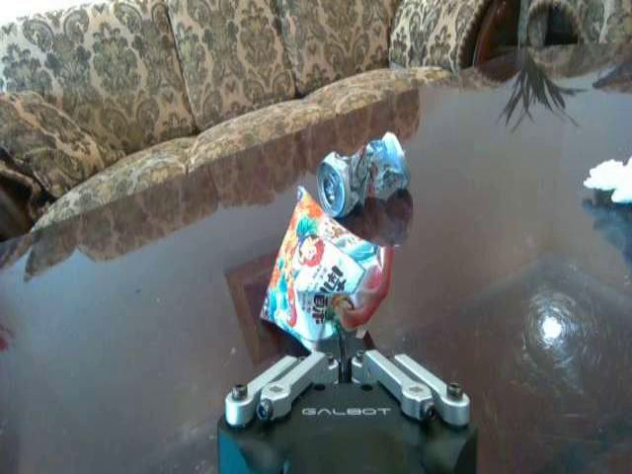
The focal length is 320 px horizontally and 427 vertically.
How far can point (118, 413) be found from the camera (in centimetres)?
23.9

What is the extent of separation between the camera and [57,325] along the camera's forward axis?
0.361 metres

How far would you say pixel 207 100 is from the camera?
1.539 metres

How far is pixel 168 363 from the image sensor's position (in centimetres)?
27.1

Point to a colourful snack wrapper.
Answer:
[322,285]

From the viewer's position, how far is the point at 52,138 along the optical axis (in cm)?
114.6

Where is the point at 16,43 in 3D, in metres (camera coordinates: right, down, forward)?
(-1.274, -0.628, 1.343)

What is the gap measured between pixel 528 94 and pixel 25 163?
4.845ft

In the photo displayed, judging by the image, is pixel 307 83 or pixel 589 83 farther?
pixel 307 83

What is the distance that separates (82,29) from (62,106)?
26.7 cm

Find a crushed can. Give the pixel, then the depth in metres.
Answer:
(362,176), 0.406 metres

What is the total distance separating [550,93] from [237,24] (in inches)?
54.51

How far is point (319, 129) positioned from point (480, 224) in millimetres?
498

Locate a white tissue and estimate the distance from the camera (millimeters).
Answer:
[612, 176], 336 millimeters

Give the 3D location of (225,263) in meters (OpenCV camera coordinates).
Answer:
(-0.113, 0.018, 0.385)

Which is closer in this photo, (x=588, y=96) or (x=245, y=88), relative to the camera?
(x=588, y=96)

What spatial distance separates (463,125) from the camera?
22.45 inches

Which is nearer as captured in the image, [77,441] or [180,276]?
[77,441]

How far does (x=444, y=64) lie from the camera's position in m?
1.297

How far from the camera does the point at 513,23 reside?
127.6 cm
